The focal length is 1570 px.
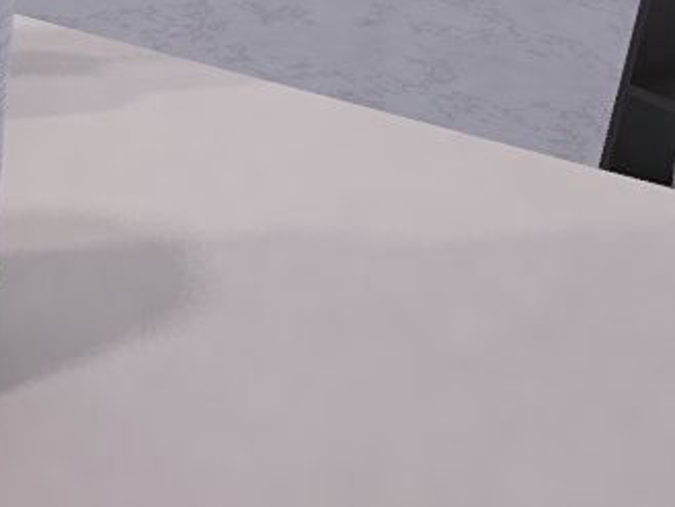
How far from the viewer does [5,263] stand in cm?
54.4

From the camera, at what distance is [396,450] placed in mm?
480

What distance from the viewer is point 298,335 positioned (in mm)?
534

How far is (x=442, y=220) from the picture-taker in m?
0.64
